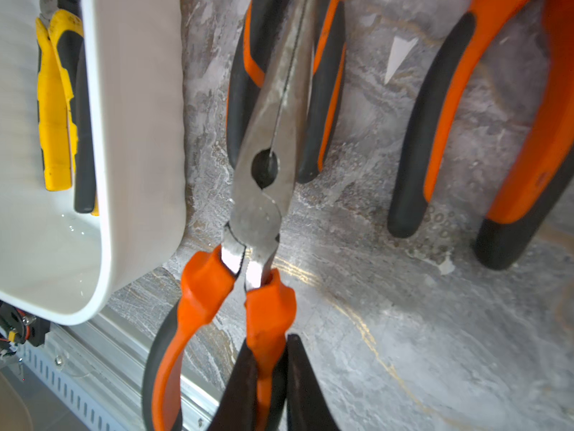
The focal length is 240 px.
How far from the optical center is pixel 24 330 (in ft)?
0.80

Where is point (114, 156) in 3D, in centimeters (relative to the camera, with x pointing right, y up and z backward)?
(-7.6, 2.4, -10.1)

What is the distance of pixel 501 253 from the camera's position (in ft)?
0.33

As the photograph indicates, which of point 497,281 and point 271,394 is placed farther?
point 497,281

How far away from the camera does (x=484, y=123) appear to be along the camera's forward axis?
107 millimetres

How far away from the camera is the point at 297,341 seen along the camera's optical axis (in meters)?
0.09

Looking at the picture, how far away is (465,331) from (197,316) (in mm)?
124

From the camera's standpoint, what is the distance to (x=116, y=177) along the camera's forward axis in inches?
4.06

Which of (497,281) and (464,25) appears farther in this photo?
(497,281)

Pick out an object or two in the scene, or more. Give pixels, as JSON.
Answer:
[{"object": "orange long-nosed pliers", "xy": [262, 209]}]

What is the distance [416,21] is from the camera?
0.11 m

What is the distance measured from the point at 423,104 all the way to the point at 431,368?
11.9cm

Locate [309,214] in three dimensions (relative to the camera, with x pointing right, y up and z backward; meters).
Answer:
(0.012, 0.001, -0.137)

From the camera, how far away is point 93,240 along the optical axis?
19.5 centimetres

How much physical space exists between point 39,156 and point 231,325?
0.684 ft

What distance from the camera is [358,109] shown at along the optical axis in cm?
12.1

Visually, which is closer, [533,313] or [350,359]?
[533,313]

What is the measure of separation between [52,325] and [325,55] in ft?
1.16
